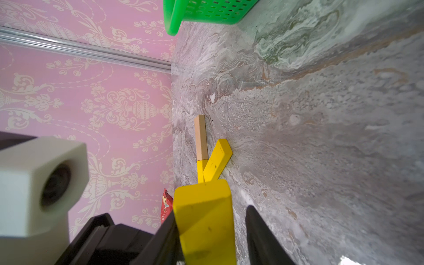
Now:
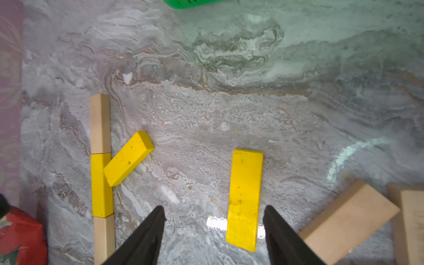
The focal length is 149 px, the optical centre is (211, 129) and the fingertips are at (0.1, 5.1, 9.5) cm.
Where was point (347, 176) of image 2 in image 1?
out of view
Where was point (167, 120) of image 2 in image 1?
[239, 125]
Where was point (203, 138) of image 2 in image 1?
[271, 138]
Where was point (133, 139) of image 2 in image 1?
[216, 146]
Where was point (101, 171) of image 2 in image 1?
[202, 174]
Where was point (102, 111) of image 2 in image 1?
[200, 128]
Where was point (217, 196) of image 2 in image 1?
[296, 210]
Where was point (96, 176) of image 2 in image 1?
[199, 177]
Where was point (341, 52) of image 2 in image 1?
out of view
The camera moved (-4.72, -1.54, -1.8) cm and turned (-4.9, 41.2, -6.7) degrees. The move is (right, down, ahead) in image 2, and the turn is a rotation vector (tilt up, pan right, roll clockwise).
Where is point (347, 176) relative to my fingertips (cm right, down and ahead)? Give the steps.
In image 1: out of view, so can't triangulate
Estimated depth ≈ 13.0 cm
Right of the camera ≈ 11.8 cm
Down from the camera ≈ 3.8 cm
Offset = (right, down, depth) − fingertips = (11.8, 3.8, 13.0) − (0.1, 5.1, 9.5) = (11.7, -1.3, 3.5) cm
Between the fingers? no
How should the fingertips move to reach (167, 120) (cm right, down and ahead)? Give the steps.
In image 1: (239, 125)
Lens distortion: small
Corrected for the turn = (239, 125) rotated by (4.9, -41.2, 6.7) degrees = (124, 107)
Disparity in x = 124 − 167 = -43 px
Pixels from centre = 124 − 211 = -87 px
Depth = (focal length × move right − pixels from centre × move ahead) ÷ disparity = (149 × (-4.72) − (-87) × (-1.8)) ÷ (-43) = (-703.28 − 156.6) ÷ (-43) = -859.88 ÷ (-43) = 20.0 cm
Right of the camera = (x − centre x) × depth ÷ focal length = (167 − 211) × 20.0 ÷ 149 = -5.9 cm
Down from the camera = (y − centre y) × depth ÷ focal length = (120 − 129) × 20.0 ÷ 149 = -1.2 cm
Offset = (right, down, depth) − fingertips = (-5.9, -1.2, 20.0) − (0.1, 5.1, 9.5) = (-6.0, -6.3, 10.5) cm
Between the fingers? no
